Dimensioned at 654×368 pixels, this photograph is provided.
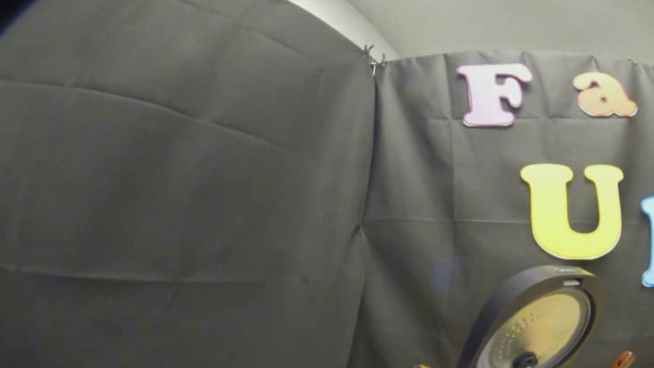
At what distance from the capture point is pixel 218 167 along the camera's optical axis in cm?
68.0

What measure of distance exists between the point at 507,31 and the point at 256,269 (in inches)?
127.62

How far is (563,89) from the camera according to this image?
0.803 meters

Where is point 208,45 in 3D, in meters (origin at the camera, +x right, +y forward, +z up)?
(-0.341, 0.693, 0.462)

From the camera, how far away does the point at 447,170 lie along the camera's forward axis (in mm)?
955

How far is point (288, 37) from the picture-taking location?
3.127 ft

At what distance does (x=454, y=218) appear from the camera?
2.859 ft

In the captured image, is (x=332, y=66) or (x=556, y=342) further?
(x=332, y=66)

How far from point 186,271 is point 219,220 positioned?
0.159 metres

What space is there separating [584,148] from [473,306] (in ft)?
2.386

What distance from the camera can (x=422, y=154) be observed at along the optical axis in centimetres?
103.6

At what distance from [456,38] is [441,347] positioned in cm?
330.1

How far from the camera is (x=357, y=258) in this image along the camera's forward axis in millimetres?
962

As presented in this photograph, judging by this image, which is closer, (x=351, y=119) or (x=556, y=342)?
(x=556, y=342)

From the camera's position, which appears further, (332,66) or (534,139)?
(332,66)

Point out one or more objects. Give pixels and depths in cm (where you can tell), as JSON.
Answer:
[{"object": "raised lid", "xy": [534, 330], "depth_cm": 29.5}, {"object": "spoon handle", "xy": [620, 363]}]

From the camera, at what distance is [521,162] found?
812 mm

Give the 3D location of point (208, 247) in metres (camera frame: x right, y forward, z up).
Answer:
(-0.278, 0.615, -0.156)
